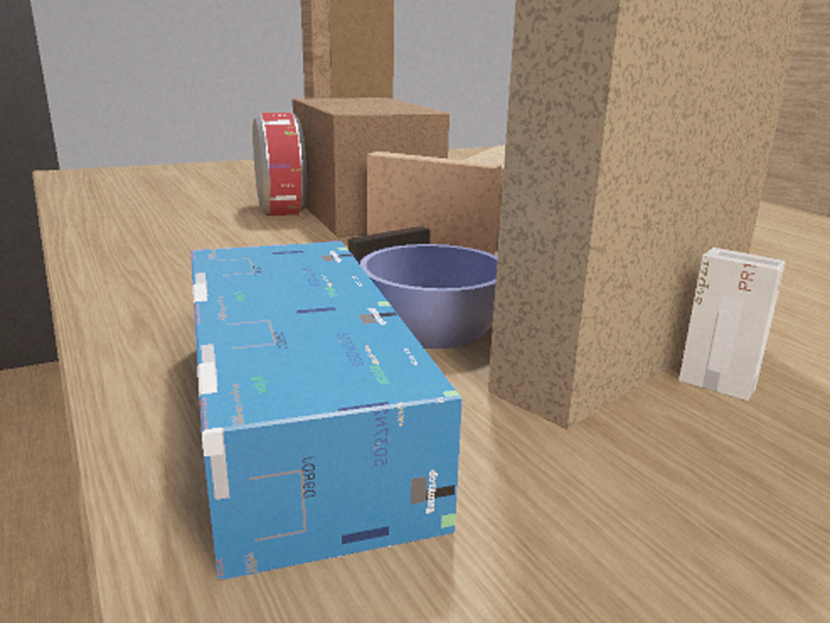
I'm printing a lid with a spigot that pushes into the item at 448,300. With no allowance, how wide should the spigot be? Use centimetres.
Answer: 7 centimetres
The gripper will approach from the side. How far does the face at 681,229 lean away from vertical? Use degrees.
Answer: 0°
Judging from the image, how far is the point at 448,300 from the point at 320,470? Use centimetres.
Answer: 15 centimetres
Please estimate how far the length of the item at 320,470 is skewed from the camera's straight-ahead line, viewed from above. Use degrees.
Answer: 18°
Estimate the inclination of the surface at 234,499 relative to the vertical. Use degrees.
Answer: 0°
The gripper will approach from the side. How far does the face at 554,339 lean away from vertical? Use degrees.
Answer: 0°
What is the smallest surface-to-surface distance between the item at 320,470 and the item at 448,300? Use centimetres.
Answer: 1 centimetre
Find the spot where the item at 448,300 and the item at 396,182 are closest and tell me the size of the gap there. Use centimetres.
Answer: 9 centimetres
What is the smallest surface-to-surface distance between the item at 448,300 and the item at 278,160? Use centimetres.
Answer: 20 centimetres
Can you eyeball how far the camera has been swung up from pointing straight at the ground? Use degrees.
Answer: 68°
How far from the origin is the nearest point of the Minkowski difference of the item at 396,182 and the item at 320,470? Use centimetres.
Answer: 16 centimetres
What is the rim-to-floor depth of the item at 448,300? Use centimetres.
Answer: 3 centimetres
